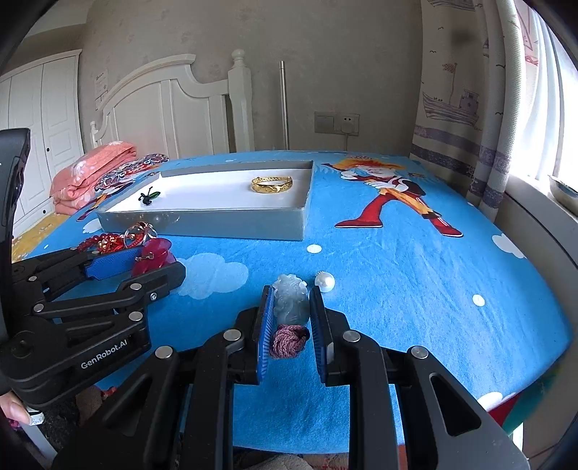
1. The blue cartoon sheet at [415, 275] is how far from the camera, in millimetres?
About 157 millimetres from the camera.
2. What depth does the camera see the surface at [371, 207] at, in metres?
Somewhere near 0.262 metres.
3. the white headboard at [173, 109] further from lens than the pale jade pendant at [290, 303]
yes
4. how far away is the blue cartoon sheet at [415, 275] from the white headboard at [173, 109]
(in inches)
roughly 47.9 inches
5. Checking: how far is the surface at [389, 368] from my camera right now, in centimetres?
6.2 centimetres from the camera.
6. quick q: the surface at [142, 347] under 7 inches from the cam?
yes
